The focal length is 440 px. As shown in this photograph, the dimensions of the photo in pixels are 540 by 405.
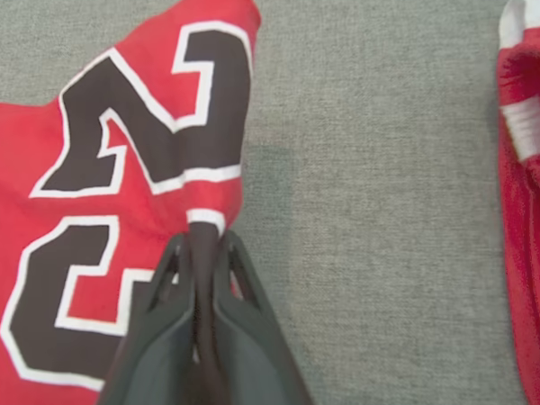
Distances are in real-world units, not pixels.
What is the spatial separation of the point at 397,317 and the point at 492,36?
118 mm

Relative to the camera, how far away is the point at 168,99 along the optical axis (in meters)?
0.105

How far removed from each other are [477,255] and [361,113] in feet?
0.215

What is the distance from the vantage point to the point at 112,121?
121 millimetres

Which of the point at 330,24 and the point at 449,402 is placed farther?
the point at 330,24

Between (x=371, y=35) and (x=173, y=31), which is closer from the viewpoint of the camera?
(x=173, y=31)

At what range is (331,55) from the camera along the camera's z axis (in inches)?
7.62

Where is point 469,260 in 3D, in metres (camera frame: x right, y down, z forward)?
(0.066, 0.020, 0.162)

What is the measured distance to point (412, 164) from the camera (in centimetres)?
17.5

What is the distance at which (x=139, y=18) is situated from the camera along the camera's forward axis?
209 mm

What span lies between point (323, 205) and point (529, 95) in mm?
75

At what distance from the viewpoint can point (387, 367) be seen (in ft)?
0.503

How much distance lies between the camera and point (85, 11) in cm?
21.4

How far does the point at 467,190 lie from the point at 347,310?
2.37 inches

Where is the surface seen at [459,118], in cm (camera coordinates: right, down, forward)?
(6.9, -3.1, 18.0)

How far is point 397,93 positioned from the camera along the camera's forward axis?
0.608ft

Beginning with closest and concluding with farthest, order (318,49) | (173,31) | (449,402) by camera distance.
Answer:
(173,31) < (449,402) < (318,49)

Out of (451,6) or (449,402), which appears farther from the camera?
(451,6)

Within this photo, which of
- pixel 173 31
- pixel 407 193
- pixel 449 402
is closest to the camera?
pixel 173 31

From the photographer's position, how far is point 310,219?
170 mm

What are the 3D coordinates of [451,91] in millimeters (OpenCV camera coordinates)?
(68, -42, 184)

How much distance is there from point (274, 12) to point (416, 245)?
0.388 feet
